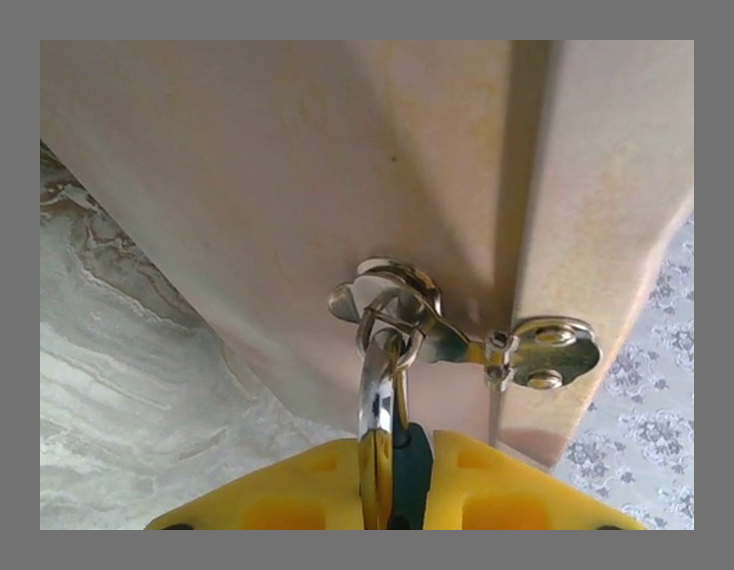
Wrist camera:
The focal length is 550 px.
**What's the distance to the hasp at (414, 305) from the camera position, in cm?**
7.8 centimetres

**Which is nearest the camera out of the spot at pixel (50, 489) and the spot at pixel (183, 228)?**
the spot at pixel (183, 228)

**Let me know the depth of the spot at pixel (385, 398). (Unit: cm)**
7.4 centimetres

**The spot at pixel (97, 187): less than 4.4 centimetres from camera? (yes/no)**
no

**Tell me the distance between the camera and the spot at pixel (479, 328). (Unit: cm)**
8.2 centimetres

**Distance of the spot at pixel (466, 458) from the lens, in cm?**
8.1 centimetres

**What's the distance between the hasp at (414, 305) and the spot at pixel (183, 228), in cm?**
4.5 centimetres

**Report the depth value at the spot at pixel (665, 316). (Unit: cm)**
65.7 centimetres

